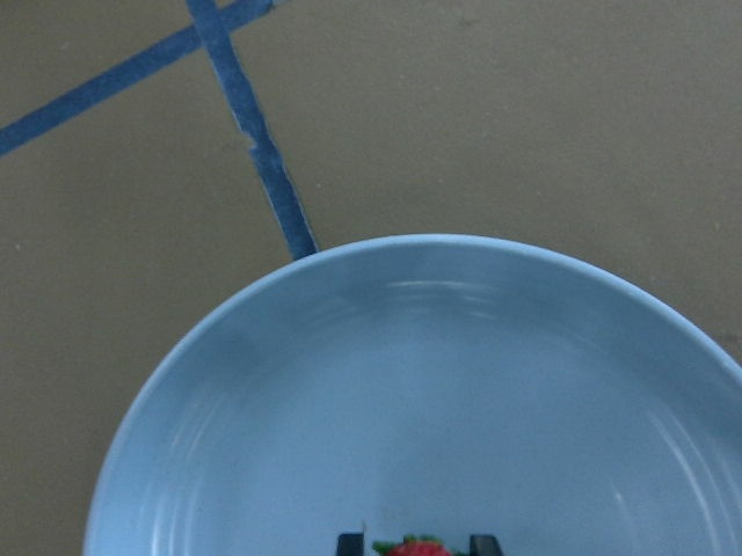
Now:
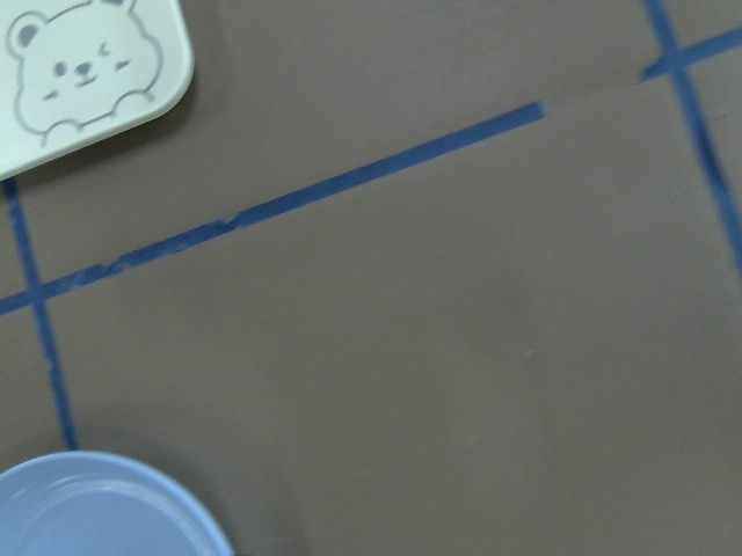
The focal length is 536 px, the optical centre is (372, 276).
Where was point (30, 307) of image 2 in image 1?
[203, 50]
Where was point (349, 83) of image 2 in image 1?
out of view
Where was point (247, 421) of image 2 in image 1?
[670, 169]
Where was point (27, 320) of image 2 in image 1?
[199, 68]
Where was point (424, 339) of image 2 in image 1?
out of view
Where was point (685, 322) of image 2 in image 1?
out of view
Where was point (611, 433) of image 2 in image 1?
out of view
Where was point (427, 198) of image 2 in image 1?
out of view
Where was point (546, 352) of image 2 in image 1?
out of view
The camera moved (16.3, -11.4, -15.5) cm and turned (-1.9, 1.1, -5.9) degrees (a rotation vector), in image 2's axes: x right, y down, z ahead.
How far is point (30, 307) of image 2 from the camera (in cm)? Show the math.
Same point in image 1: (203, 50)
Lens distortion: small
With the camera's turn undone = (203, 50) rotated by (1.9, -1.1, 5.9) degrees = (215, 10)
Shift in y = 10 − 307 = -297 px
Pixels from centre = 10 − 276 = -266 px
Depth = (focal length × move down − pixels from centre × move ahead) / shift = (536 × (-11.4) − (-266) × (-15.5)) / (-297) = (-6110.4 − 4123) / (-297) = -10233.4 / (-297) = 34.5 cm
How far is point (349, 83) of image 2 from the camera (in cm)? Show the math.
Same point in image 1: out of view, so can't triangulate
Estimated depth ≈ 31.9 cm
